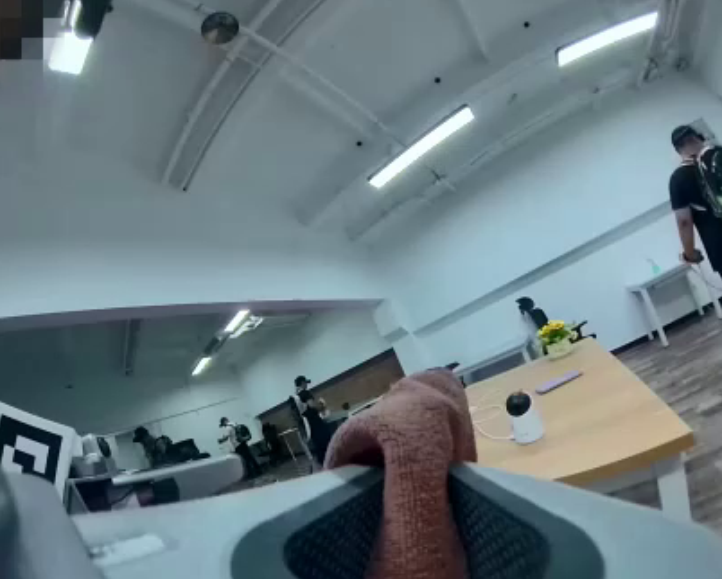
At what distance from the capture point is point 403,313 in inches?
162.05

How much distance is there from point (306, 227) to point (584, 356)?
3346 millimetres

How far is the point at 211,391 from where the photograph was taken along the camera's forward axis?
6.072 m

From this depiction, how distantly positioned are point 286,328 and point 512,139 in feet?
17.413

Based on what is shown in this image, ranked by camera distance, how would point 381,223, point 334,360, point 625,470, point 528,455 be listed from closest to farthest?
point 625,470
point 528,455
point 381,223
point 334,360

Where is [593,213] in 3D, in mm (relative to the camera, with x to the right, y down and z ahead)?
(2752, -1043, 2529)

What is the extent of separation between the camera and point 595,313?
2530 millimetres

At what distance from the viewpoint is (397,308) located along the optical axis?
161.36 inches

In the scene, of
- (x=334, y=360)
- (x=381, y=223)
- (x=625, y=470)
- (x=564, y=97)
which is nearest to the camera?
(x=625, y=470)

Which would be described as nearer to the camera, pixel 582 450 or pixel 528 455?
pixel 582 450

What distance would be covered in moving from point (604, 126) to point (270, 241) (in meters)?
4.331

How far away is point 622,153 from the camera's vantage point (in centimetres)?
226.4

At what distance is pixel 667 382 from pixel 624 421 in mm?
2010

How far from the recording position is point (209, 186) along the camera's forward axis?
273.5 centimetres

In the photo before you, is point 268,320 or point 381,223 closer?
point 381,223

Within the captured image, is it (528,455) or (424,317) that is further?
(424,317)

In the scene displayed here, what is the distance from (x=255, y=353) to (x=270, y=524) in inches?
280.22

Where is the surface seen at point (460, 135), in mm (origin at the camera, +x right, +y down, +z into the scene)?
(1145, -1944, 3033)

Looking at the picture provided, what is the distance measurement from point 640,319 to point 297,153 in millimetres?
4400

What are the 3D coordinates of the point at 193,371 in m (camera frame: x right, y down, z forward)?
(-3.838, 1.706, 5.705)

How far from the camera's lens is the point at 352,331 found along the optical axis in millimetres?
4753

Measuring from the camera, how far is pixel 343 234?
412.8cm

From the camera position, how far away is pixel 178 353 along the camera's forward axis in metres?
5.739
